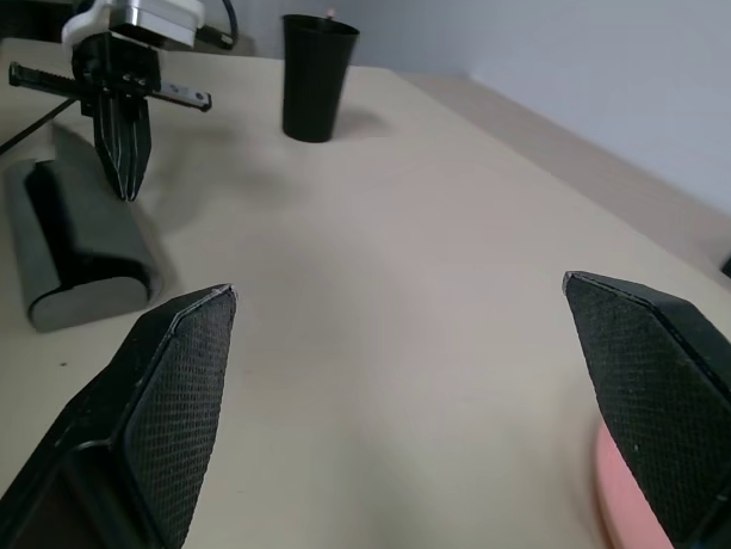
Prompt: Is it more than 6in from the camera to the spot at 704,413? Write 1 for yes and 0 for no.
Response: 0

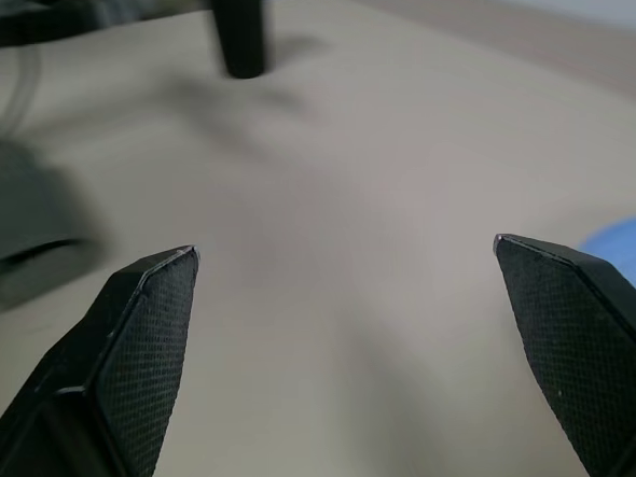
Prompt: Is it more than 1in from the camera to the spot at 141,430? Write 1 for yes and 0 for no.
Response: 1

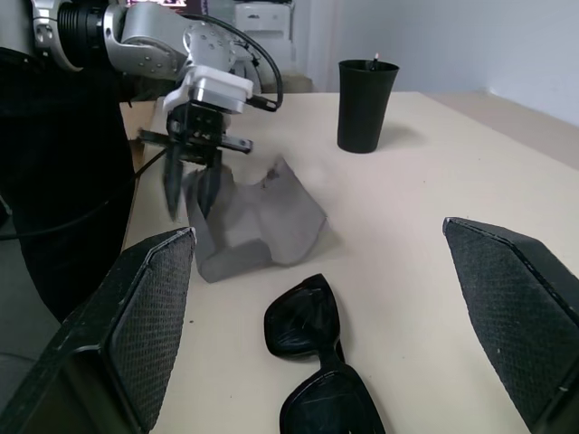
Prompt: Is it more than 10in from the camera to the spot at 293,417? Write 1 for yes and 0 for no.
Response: 0

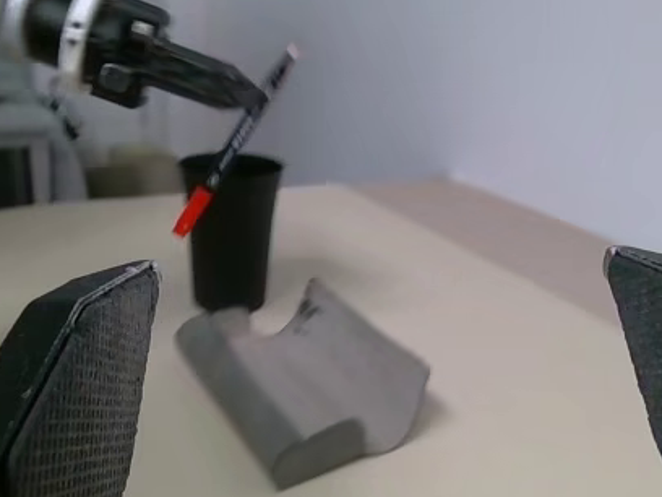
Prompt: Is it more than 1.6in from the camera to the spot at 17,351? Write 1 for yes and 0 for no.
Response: 1

